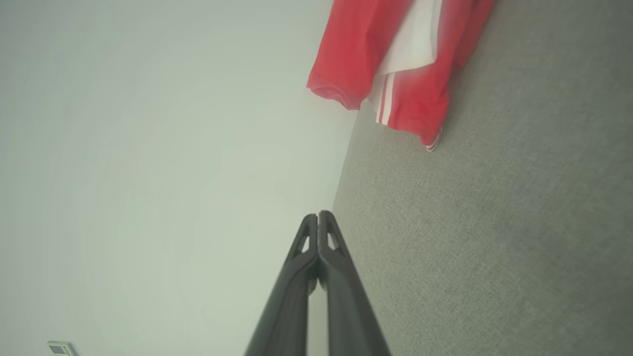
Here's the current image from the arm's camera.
1. How far away does the spot at (472, 222) sit from the point where this was shot? Answer in a sentence.
The camera sees the spot at (472, 222) at a depth of 16.7 cm.
2. At what distance from the camera does the spot at (488, 71) appear? Answer in a sentence.
From the viewpoint of this photo, the spot at (488, 71) is 16.7 cm away.
3. What's the depth to the spot at (552, 315)? Answer in a sentence.
The spot at (552, 315) is at a depth of 11.9 cm.
4. In this picture, how far from the camera is the spot at (527, 27)? Answer in a sentence.
The spot at (527, 27) appears at a camera distance of 14.3 cm.
5. Which object lies further away from the lens, the spot at (574, 182) or the spot at (475, 301)? Answer in a sentence.
Of the spot at (574, 182) and the spot at (475, 301), the more distant from the viewpoint is the spot at (475, 301).
6. What's the distance to the spot at (551, 21) from the camera position? Answer in a sentence.
In this image, the depth of the spot at (551, 21) is roughly 13.0 cm.
